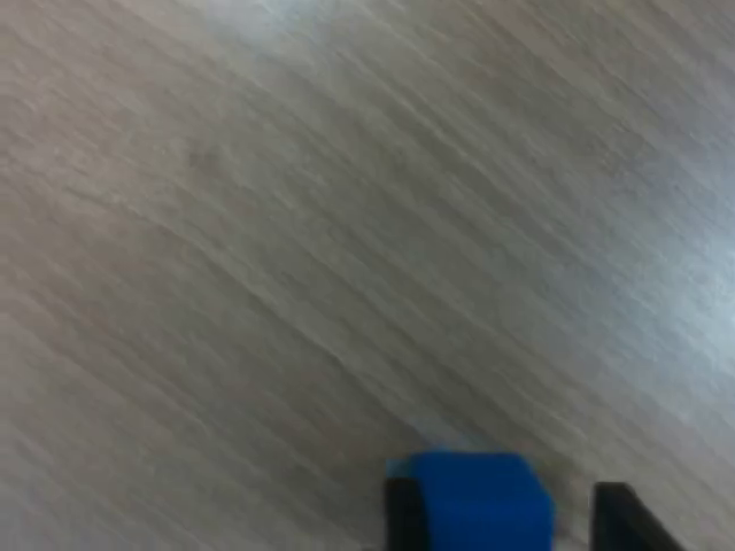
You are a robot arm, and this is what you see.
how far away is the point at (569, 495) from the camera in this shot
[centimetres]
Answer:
Roughly 17.0cm from the viewpoint.
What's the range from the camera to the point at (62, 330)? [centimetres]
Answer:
About 16.0cm.
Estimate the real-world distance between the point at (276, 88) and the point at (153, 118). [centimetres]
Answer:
The distance is about 2.8cm.
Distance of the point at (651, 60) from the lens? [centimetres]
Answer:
The camera is 15.8cm from the point at (651, 60).
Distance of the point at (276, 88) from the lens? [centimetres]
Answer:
Around 15.6cm.
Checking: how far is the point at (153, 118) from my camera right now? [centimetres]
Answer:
About 15.5cm from the camera.
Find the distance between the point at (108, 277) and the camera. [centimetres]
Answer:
The depth is 15.9cm.
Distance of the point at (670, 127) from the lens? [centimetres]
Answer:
It's 16.0cm away.
